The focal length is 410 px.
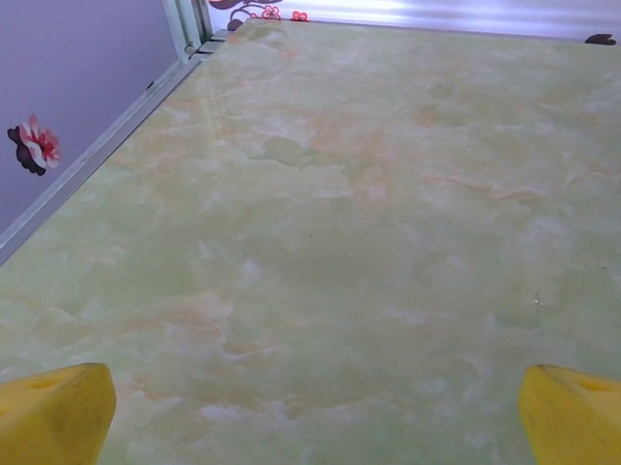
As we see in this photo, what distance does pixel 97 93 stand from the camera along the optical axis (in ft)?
1.174

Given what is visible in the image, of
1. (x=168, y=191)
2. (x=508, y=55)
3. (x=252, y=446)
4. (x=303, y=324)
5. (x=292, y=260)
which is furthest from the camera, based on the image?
(x=508, y=55)

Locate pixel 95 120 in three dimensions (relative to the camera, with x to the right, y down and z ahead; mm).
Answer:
(-191, -100, 360)

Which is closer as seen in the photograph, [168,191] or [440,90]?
[168,191]

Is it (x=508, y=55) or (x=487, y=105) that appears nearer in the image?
(x=487, y=105)

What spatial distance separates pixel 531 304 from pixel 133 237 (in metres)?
0.207

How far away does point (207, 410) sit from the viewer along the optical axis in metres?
0.161

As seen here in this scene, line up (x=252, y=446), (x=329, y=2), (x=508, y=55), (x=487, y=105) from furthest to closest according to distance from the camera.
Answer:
(x=329, y=2), (x=508, y=55), (x=487, y=105), (x=252, y=446)

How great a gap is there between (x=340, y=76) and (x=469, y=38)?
0.448 feet

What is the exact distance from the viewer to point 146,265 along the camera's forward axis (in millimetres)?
213

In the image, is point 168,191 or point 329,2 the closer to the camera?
point 168,191

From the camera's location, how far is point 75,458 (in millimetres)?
80

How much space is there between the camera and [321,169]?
0.849 ft

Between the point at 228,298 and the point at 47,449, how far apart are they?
125 millimetres

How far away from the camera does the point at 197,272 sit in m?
0.208

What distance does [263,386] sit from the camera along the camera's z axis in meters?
0.167

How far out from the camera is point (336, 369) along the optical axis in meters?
0.171

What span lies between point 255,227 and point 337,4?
0.294m

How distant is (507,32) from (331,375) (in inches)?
14.67

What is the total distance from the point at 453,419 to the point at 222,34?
1.428 ft

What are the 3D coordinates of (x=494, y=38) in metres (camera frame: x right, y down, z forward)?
(0.169, -0.179, 0.373)

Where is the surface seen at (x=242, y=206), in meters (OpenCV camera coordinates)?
(-0.040, -0.015, 0.239)

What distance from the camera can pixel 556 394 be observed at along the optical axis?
80 millimetres
